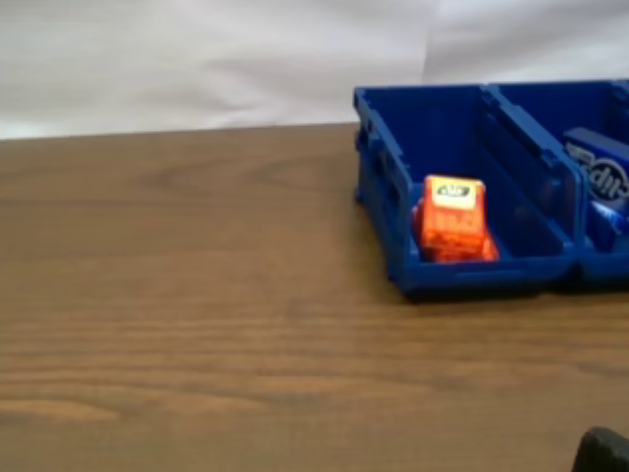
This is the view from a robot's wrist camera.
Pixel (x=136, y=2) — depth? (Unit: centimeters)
53.5 centimeters
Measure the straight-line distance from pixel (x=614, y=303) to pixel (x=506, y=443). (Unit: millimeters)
140 millimeters
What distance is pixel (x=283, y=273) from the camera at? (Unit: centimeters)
42.0 centimeters
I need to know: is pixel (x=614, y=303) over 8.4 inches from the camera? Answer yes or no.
Yes
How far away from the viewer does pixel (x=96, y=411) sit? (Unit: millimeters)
316 millimeters
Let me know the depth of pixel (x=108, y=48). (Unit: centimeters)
55.1 centimeters
